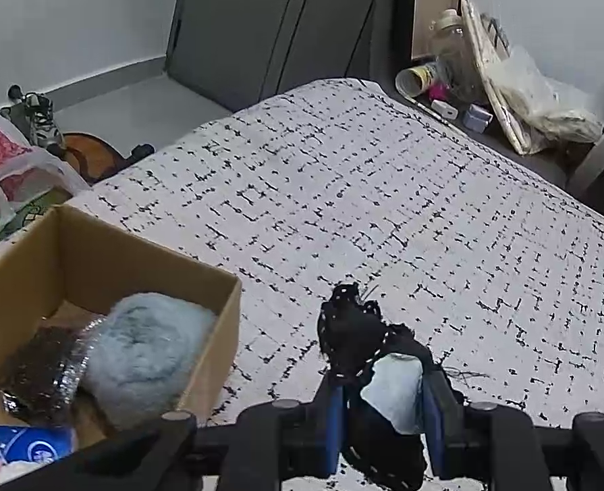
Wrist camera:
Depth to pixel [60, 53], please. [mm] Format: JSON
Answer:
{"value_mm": 1297}
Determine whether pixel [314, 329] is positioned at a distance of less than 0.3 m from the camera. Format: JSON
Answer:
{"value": false}
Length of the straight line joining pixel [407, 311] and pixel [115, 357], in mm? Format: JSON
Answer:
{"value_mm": 273}
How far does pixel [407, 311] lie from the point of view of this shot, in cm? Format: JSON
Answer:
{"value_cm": 45.4}
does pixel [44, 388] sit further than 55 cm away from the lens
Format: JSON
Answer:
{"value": false}
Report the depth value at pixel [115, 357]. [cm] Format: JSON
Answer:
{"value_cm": 27.9}
